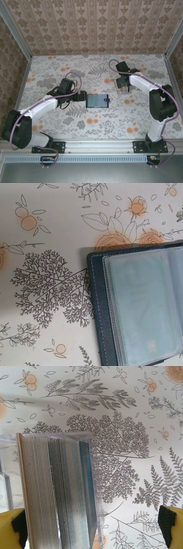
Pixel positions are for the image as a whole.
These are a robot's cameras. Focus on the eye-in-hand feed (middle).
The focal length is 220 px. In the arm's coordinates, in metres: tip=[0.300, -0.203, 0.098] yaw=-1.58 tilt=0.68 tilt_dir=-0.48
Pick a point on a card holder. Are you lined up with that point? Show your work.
Card holder: at (162, 307)
Spot straight below the gripper: (45, 332)
Error right in the image: about 0.102 m
Error up in the image: about 0.017 m
Image right, in the arm's axes = (cos(yaw), sin(yaw)) = (cos(-1.58), sin(-1.58)) = (-0.009, -1.000)
Image up, in the arm's axes = (-sin(yaw), cos(yaw)) = (1.000, -0.009)
Move = error right * image right + error up * image up = 0.102 * (-0.009, -1.000) + 0.017 * (1.000, -0.009) = (0.016, -0.102) m
Goal = tip + move = (0.300, -0.203) + (0.016, -0.102) = (0.316, -0.305) m
Length of the move = sqrt(0.016^2 + (-0.102)^2) = 0.103 m
Lined up (within 0.02 m)? 0.103 >= 0.02, so no
